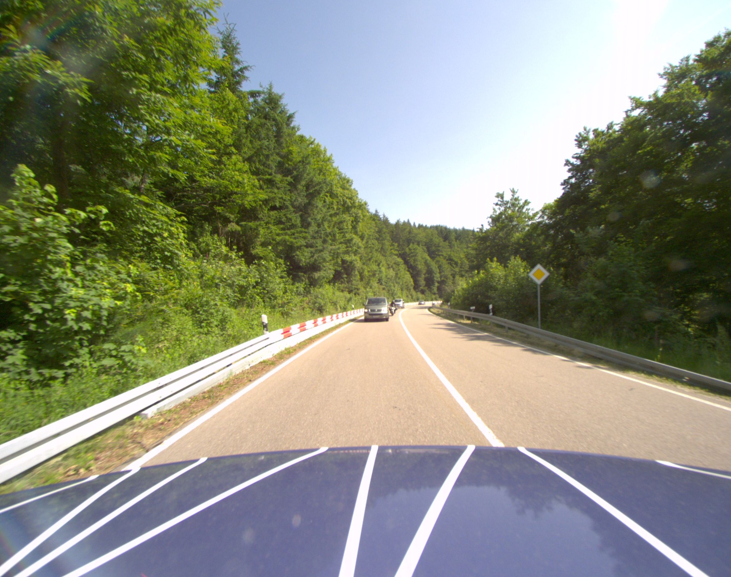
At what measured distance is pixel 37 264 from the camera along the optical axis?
449cm

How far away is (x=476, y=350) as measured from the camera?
362 inches

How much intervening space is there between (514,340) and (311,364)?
821 centimetres

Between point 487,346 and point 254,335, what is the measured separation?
28.4 feet

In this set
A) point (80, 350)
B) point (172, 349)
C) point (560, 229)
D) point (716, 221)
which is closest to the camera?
point (80, 350)

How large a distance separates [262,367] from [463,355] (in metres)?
5.62

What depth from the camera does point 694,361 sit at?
22.0 ft

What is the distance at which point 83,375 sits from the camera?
16.9ft

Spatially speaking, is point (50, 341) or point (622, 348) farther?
point (622, 348)

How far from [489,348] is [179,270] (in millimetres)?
10517

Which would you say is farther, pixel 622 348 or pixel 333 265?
pixel 333 265

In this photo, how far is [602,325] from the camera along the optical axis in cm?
1100

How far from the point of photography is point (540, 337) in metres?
9.85

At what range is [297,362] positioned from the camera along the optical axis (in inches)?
316

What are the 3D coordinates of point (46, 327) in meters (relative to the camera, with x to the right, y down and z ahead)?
(-4.78, 0.59, 4.45)

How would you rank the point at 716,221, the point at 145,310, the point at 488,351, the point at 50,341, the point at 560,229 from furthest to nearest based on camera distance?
the point at 560,229
the point at 716,221
the point at 488,351
the point at 145,310
the point at 50,341

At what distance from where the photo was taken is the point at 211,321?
29.6 feet

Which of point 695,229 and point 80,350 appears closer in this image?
point 80,350

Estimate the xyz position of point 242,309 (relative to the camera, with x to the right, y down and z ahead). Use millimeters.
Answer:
(-5197, 928, 12277)

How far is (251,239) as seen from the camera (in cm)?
1652

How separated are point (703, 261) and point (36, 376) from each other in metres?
20.6

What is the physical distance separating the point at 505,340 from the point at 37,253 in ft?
42.8

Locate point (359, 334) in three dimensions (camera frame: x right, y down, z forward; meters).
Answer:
(-0.27, 2.32, 14.18)
